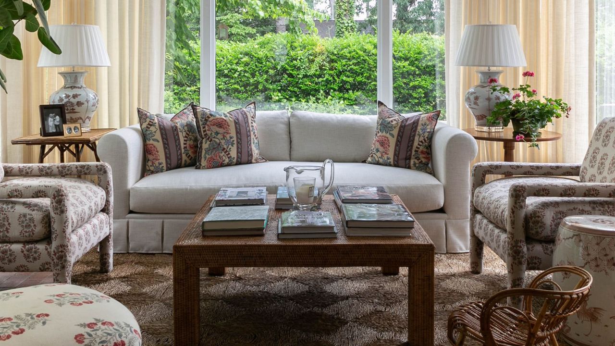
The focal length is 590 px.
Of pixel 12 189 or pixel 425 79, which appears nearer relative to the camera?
pixel 12 189

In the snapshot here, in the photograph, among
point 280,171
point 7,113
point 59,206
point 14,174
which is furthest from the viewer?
point 7,113

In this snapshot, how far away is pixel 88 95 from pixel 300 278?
208cm

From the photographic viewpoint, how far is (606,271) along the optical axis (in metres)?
2.03

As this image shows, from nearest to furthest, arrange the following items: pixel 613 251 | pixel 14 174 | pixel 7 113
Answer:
pixel 613 251, pixel 14 174, pixel 7 113

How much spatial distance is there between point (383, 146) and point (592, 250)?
1847mm

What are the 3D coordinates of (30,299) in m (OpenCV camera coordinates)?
(-0.72, 0.33, 1.52)

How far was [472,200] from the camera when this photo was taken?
3066 millimetres

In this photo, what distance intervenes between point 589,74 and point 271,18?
8.38 ft

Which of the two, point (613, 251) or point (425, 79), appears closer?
point (613, 251)

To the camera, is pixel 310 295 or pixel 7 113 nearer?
pixel 310 295

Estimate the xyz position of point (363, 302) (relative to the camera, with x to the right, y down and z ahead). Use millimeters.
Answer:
(253, 582, 2646)

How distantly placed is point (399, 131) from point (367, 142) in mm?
331

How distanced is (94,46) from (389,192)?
2.23 metres

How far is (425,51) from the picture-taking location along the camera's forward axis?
4.72 metres

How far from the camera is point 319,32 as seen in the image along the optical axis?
15.4ft

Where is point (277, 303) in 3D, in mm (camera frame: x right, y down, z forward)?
(-133, 587, 2641)

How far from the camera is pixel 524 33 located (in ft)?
15.1

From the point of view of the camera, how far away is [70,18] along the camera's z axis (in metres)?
4.57

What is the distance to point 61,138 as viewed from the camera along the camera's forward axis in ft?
12.4

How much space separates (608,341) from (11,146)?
13.9 feet

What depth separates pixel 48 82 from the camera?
15.2ft

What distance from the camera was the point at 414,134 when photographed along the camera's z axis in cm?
370
